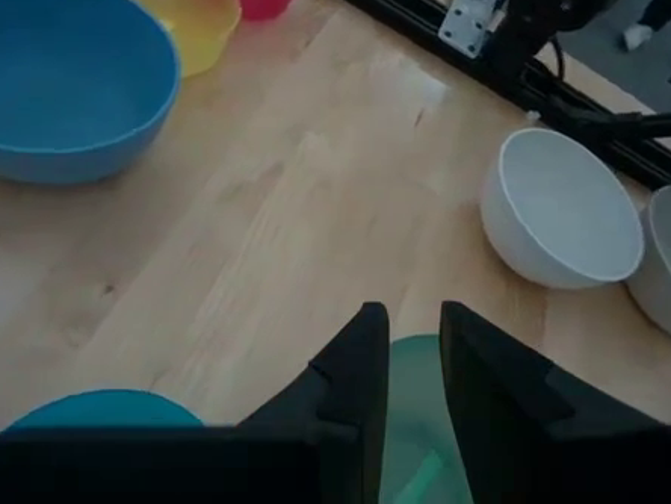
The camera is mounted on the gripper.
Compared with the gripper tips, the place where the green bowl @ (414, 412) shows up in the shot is lower.
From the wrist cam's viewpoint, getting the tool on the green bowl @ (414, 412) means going down.
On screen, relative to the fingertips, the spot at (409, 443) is lower.
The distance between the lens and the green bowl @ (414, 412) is 34.0 cm.
